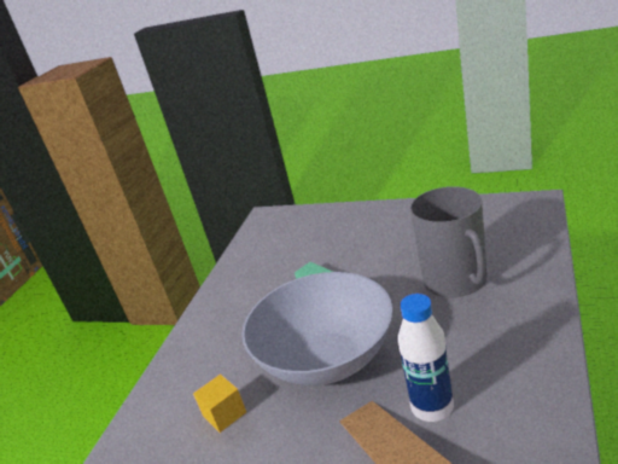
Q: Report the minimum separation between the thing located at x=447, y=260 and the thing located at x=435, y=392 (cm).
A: ~15.9 centimeters
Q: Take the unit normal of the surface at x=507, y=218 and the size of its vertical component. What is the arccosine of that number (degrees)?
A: ~0°
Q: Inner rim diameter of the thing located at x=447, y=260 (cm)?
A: ~9.1 centimeters
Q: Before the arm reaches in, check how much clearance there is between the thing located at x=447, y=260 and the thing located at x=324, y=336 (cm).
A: ~8.1 centimeters
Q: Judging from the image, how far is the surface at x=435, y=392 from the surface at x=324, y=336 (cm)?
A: ~21.0 centimeters
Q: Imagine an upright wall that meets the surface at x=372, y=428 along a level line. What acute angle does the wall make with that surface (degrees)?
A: ~77°
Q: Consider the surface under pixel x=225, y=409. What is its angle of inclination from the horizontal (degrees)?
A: ~90°
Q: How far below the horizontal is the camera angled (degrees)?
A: ~30°
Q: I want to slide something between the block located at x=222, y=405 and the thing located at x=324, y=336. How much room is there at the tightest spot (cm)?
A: ~3.6 centimeters
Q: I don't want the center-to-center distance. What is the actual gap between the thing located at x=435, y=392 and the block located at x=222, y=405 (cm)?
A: ~19.6 centimeters
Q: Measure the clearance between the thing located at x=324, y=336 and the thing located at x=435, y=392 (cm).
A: ~4.1 centimeters
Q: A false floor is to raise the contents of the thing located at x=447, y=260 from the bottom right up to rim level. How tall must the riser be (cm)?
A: ~11.9 centimeters
